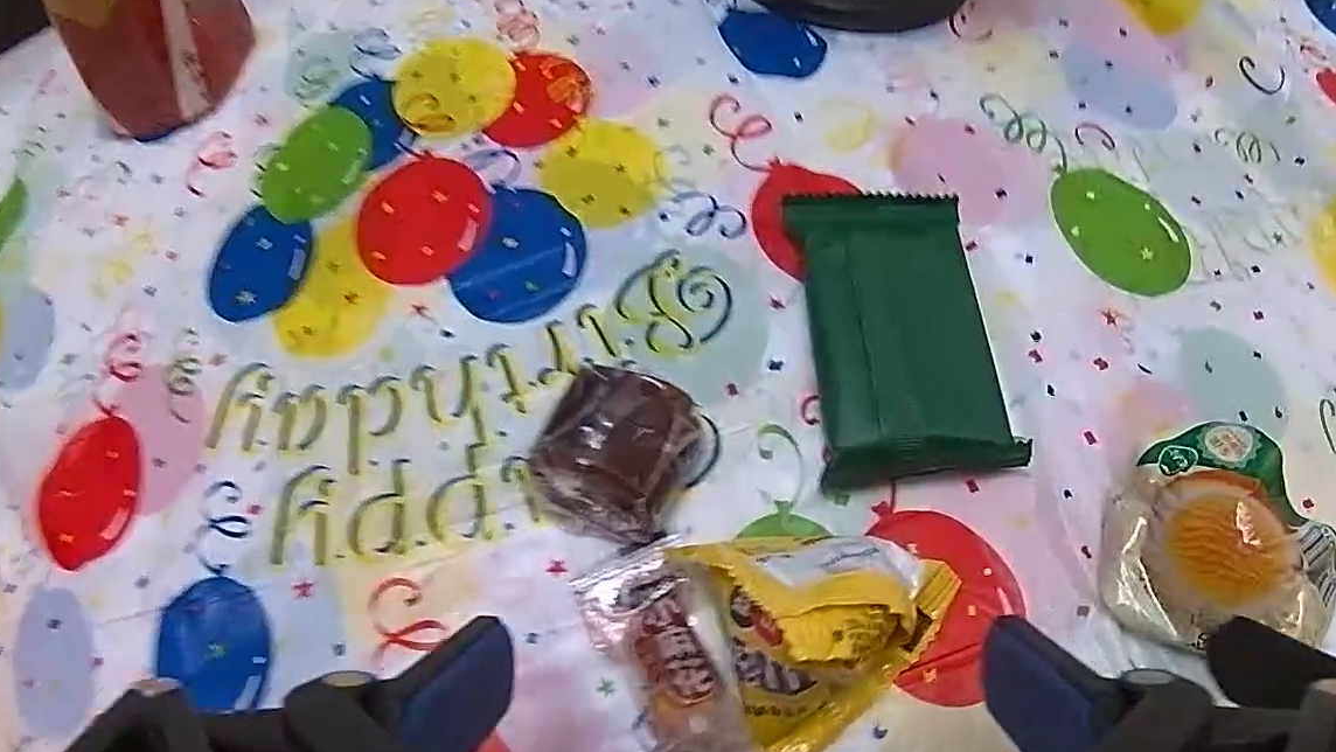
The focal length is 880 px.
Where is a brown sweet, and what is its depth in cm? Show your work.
Pixel: (618, 440)
Edges: (551, 415), (684, 484)
Apparent size = √((684 - 551)² + (484 - 415)²) = 150 px
Actual size ≈ 3.5 cm
Distance from the camera = focal length · actual size / apparent size = 880 · 3.5 / 150 = 20.5 cm
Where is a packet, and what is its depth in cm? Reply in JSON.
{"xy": [1209, 541], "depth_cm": 18.3}
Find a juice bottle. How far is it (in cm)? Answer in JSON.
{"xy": [151, 19], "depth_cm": 23.5}
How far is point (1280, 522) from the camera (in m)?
0.179
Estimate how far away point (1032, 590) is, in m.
0.206
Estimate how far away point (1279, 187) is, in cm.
27.3
